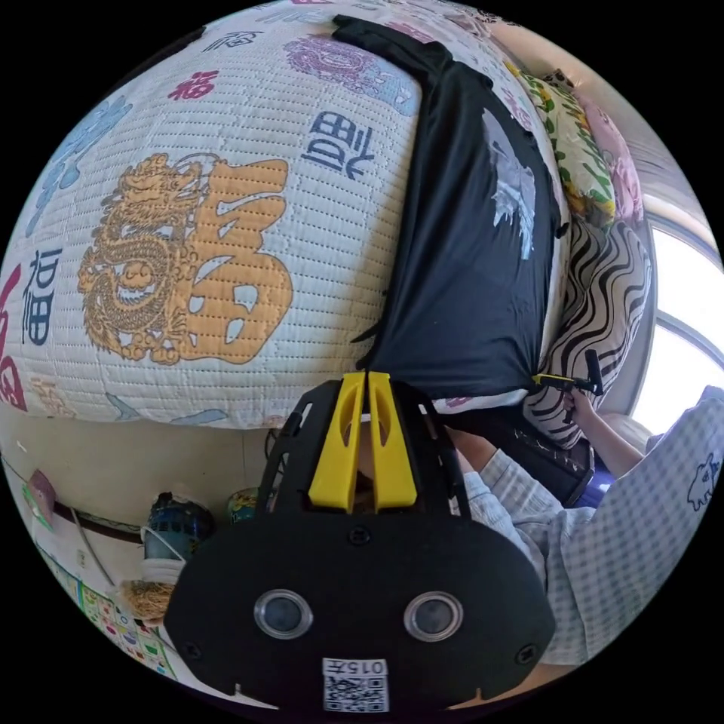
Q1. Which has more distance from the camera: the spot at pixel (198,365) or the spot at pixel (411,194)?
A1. spot at pixel (411,194)

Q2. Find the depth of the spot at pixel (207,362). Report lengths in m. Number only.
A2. 0.138

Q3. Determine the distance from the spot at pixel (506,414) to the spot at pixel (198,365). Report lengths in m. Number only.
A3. 0.928

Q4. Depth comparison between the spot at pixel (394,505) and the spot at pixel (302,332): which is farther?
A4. spot at pixel (302,332)

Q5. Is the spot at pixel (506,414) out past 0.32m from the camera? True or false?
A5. True.

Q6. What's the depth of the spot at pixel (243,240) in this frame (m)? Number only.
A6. 0.125

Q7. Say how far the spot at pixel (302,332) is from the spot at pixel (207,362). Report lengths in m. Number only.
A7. 0.083

